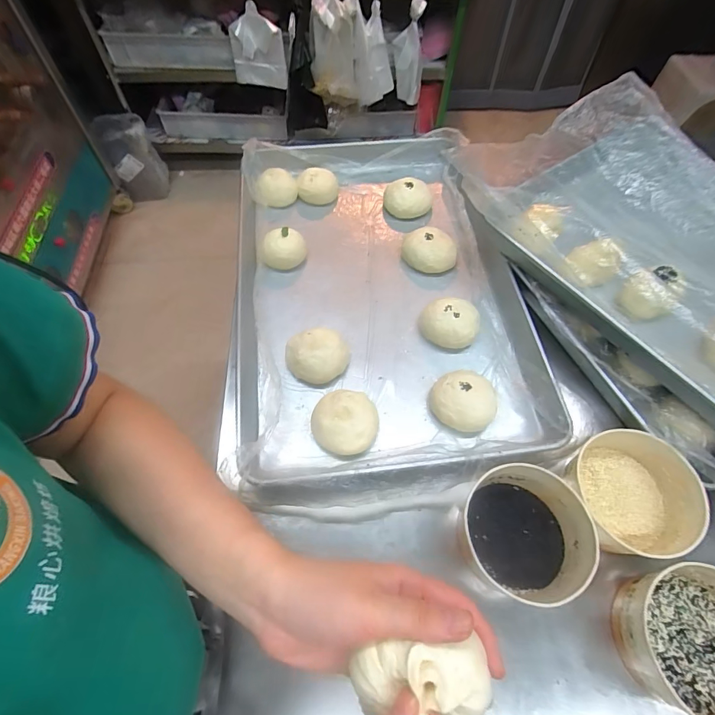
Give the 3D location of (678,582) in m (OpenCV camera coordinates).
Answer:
(0.341, 0.240, 0.428)

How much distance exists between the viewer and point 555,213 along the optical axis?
0.590 metres

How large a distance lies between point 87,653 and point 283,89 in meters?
2.116

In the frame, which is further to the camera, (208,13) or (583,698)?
(208,13)

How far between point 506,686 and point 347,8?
6.590 ft

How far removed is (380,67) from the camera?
164.5 centimetres

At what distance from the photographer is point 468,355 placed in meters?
0.589

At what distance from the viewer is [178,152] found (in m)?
2.159

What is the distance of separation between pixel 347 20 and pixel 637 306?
1601 millimetres

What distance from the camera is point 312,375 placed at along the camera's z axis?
1.768ft

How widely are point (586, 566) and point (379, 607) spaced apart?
0.296m

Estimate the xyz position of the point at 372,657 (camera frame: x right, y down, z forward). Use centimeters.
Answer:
(0.8, 16.8, 22.5)

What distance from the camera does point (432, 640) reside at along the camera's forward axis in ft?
0.704

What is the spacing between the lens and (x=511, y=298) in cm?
59.8

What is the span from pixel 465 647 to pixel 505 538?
265mm

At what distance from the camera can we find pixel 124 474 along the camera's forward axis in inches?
11.18

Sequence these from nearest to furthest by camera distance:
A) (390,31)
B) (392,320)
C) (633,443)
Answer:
(633,443), (392,320), (390,31)

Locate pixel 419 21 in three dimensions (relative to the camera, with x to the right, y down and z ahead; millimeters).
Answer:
(242, -1315, 1574)

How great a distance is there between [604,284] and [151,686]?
66.9 centimetres

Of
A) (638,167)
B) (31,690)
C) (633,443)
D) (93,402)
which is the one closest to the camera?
(31,690)

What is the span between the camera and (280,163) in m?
0.773

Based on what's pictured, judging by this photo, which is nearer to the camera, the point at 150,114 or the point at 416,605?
the point at 416,605

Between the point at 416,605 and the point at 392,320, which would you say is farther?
the point at 392,320
